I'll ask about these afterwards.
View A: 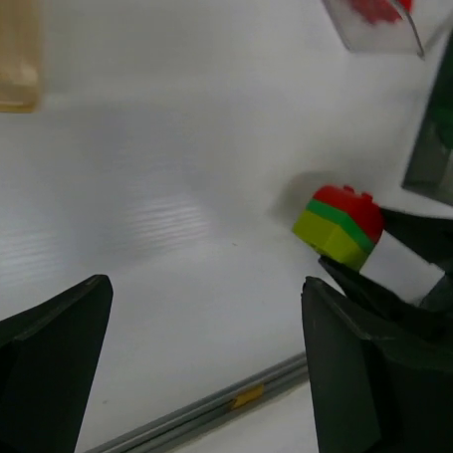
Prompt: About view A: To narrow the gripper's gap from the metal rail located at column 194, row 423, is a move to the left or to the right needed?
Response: left

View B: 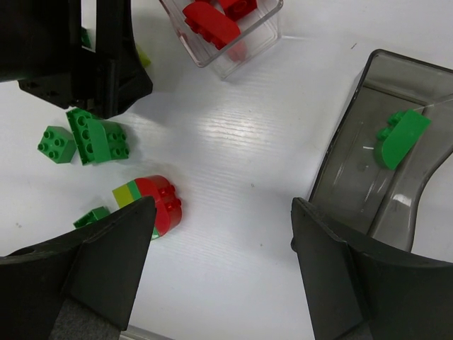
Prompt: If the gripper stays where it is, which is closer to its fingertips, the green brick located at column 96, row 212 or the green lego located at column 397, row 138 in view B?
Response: the green lego

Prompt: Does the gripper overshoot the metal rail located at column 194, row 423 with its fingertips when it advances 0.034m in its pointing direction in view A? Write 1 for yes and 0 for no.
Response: 1

